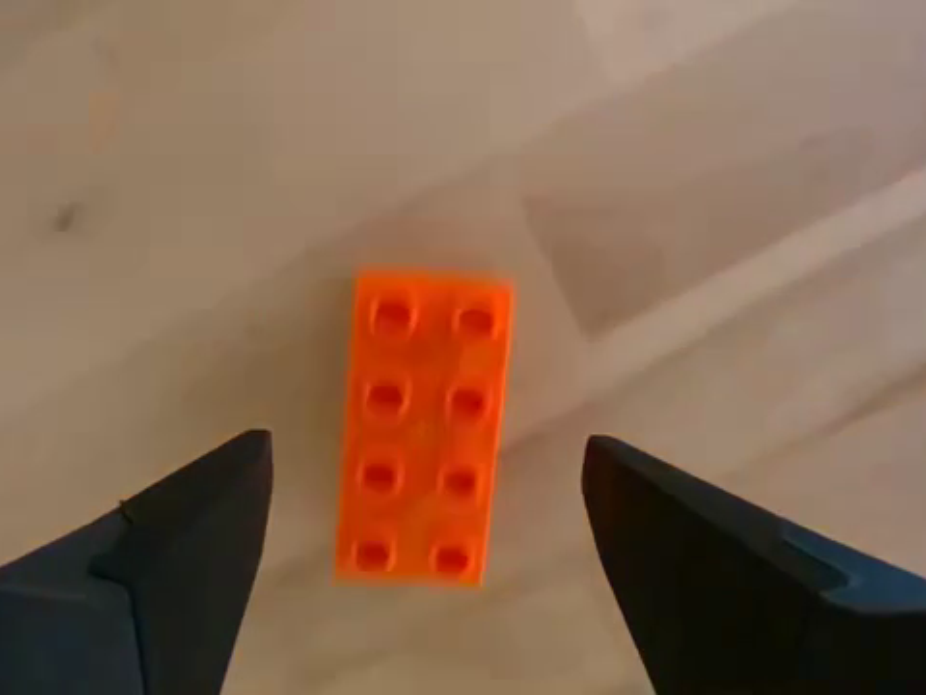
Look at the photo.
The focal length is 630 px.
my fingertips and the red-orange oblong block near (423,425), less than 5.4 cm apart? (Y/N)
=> Y
